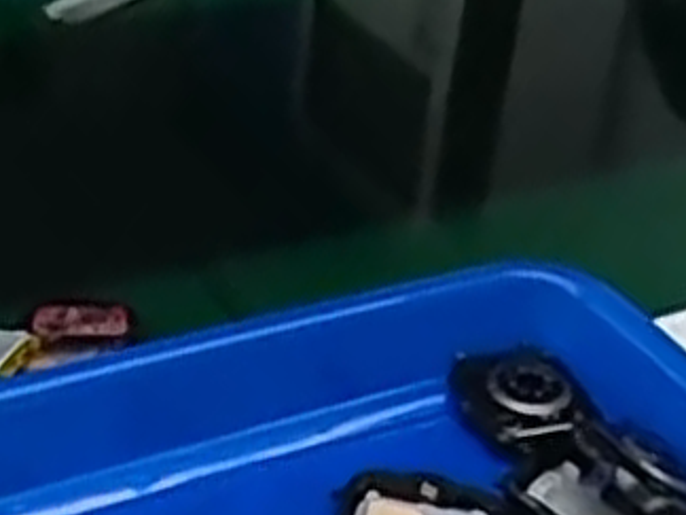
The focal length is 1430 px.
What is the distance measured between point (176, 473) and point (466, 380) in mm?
91

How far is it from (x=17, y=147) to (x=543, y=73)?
0.853 meters

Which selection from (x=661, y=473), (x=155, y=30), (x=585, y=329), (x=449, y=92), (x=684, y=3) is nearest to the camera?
(x=661, y=473)

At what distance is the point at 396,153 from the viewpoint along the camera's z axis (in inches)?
81.52

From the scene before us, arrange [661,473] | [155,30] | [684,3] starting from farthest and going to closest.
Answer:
[155,30]
[684,3]
[661,473]

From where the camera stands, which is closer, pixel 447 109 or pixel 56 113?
pixel 447 109

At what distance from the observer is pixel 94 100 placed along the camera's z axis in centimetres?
211.7

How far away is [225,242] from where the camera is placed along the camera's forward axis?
222.4 cm

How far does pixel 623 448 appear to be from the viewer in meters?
0.388

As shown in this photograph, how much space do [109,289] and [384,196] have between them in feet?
1.459

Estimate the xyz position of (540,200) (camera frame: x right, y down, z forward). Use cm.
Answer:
(26.3, -7.6, 190.3)

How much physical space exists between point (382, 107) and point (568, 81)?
422 mm

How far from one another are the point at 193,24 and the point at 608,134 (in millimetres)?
663

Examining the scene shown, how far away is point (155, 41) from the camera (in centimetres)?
207.8

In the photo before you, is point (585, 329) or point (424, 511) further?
point (585, 329)

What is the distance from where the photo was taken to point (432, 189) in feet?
6.726

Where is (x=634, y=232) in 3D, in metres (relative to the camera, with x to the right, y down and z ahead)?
(0.376, -0.033, 1.856)

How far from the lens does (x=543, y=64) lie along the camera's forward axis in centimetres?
167.8

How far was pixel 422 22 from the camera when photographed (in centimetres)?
195.4

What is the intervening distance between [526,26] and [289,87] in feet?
1.730

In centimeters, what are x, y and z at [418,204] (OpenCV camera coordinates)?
(11.0, -7.7, 209.2)

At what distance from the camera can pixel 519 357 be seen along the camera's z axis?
0.442m

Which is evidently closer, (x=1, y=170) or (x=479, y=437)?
(x=479, y=437)
